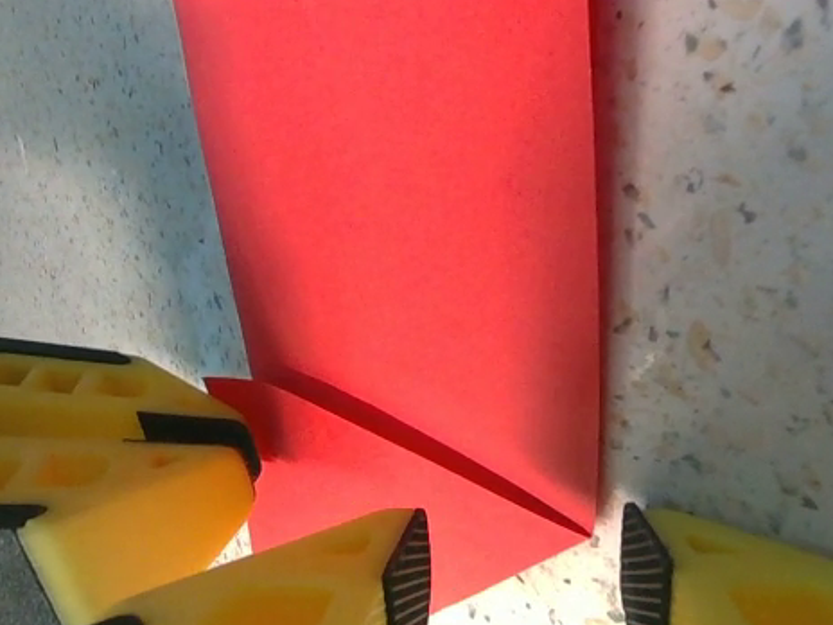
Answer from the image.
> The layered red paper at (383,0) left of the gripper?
yes
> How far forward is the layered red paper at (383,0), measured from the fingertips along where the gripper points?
4.4 cm
